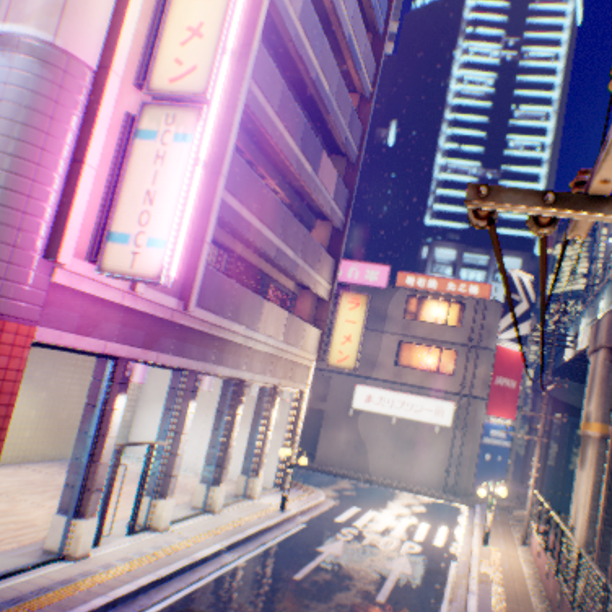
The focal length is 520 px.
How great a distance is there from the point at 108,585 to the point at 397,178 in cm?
6009

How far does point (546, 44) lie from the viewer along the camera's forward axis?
61.9 meters

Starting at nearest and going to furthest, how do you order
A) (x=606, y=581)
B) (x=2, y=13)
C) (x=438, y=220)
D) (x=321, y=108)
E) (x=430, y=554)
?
1. (x=606, y=581)
2. (x=2, y=13)
3. (x=430, y=554)
4. (x=321, y=108)
5. (x=438, y=220)

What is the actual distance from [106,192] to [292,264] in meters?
8.81

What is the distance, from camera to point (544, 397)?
19.4 m

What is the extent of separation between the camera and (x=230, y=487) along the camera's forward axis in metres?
20.8

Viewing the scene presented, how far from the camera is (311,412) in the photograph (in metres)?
37.3

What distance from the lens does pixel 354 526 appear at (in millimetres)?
18351

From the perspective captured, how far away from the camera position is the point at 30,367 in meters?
19.2

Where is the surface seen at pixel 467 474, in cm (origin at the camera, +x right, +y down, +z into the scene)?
(951, 987, 2878)

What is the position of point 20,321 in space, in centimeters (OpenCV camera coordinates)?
(-455, 30, 934)

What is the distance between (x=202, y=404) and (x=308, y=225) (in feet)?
30.3

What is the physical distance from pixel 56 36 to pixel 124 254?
3636 millimetres

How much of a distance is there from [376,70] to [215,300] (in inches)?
629

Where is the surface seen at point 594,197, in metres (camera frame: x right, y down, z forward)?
(1.23, -0.46, 2.08)

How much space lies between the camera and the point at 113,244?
33.6 ft

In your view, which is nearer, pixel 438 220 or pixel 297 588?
pixel 297 588

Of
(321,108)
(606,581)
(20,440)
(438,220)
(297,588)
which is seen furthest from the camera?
(438,220)

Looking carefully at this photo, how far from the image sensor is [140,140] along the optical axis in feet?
34.7

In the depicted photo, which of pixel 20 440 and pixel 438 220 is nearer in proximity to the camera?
pixel 20 440

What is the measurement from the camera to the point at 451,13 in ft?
220

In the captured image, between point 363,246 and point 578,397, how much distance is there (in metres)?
32.1

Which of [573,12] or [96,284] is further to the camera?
[573,12]
